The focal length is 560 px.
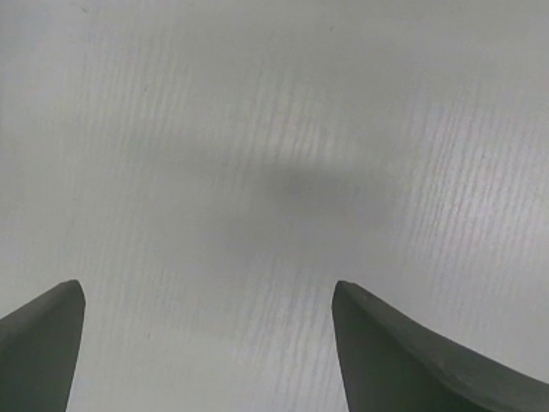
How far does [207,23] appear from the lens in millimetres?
256

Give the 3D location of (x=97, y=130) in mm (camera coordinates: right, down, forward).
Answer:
(-87, -37, 269)

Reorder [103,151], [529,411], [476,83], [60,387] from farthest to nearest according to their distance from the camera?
[103,151]
[476,83]
[60,387]
[529,411]

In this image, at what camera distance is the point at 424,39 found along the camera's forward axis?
244mm

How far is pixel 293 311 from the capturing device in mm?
264

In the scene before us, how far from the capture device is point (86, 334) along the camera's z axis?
28.2 cm

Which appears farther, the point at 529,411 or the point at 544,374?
the point at 544,374

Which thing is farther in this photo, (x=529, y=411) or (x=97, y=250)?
(x=97, y=250)

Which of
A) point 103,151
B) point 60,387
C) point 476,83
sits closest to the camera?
point 60,387

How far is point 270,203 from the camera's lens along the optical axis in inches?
10.24

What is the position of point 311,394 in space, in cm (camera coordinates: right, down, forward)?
(1.8, 9.1, 26.7)

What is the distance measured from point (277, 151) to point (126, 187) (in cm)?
7.7

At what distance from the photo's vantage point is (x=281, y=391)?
269 millimetres

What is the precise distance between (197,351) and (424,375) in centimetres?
20.0

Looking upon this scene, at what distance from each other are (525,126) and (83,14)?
20.4 centimetres

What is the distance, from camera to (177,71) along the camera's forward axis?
0.260 metres

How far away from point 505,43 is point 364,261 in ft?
0.348

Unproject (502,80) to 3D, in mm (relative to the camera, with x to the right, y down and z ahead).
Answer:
(92, -51, 242)

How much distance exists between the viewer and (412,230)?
0.252 meters

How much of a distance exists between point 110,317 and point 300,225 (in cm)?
10.9

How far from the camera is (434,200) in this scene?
9.84 inches

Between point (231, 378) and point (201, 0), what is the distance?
0.180m

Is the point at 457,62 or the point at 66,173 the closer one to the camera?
the point at 457,62
